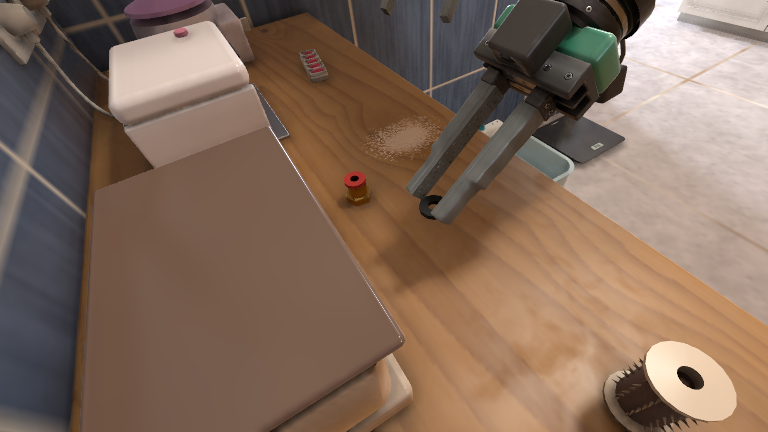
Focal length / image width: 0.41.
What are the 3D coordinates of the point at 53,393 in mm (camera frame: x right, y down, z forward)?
(-253, 136, 252)

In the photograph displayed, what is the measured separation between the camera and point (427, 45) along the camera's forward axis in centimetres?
108.4

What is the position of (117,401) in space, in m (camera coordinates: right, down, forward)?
(-0.117, 0.082, 0.145)

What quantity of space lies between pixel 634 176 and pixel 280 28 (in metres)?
1.481

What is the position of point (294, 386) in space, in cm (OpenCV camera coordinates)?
(-3.9, 7.4, 14.2)

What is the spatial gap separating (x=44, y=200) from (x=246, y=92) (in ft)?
0.790

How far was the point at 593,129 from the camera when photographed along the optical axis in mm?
1597

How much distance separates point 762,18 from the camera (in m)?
1.940

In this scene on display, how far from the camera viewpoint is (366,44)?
97.6 centimetres

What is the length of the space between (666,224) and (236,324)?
5.099 feet

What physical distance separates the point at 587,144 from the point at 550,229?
4.857 feet

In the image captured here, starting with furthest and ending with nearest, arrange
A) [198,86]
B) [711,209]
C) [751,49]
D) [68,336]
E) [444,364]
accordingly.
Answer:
1. [751,49]
2. [711,209]
3. [198,86]
4. [68,336]
5. [444,364]

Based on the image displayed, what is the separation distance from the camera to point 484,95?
0.239m

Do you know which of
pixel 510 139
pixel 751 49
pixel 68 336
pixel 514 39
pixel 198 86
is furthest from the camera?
pixel 751 49

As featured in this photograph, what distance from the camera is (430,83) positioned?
1189mm

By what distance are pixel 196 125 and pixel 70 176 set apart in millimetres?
184

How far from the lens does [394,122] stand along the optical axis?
46.9 cm

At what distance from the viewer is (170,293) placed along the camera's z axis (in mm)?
179

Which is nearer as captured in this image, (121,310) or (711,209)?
(121,310)

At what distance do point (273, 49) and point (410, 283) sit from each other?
24.53 inches

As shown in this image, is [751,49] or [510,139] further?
[751,49]

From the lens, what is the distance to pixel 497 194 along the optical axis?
1.180 feet

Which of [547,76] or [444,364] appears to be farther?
[444,364]
